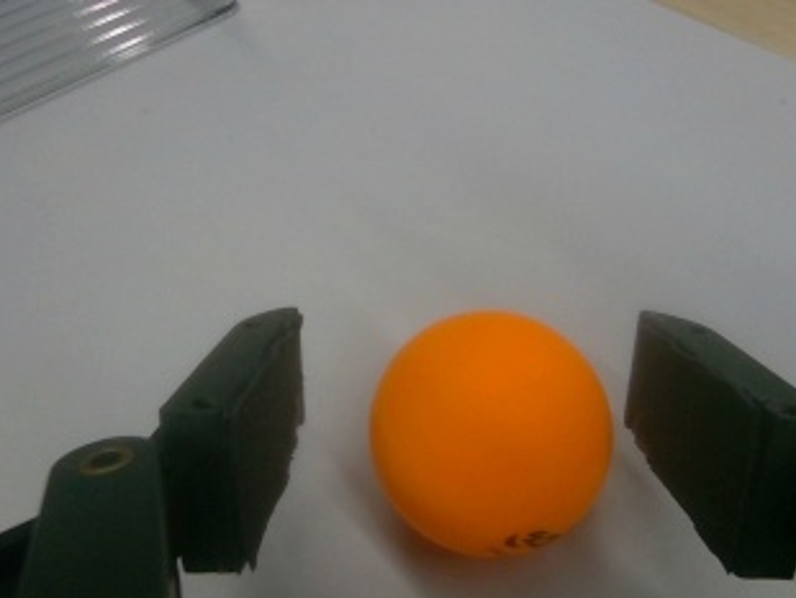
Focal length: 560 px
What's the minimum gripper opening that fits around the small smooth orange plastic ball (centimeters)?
3.7 cm

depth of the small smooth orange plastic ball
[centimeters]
8.2 cm

